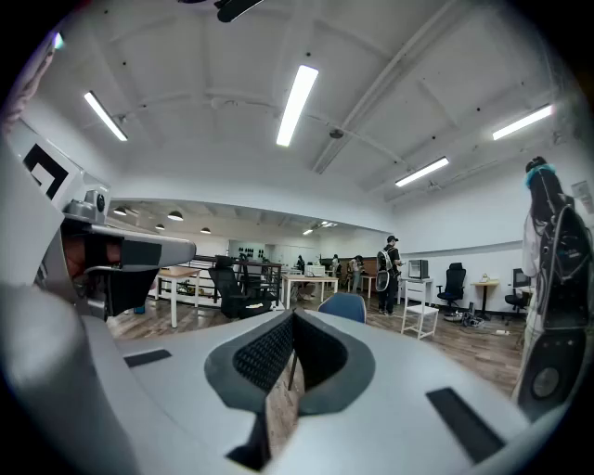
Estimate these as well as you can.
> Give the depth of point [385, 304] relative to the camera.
263.5 centimeters
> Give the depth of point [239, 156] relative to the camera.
268.4 centimeters
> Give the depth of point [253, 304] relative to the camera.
158.5 centimeters
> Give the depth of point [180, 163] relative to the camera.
228.8 centimeters
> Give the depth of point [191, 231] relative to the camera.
521.9 centimeters
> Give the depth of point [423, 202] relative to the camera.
290.3 centimeters
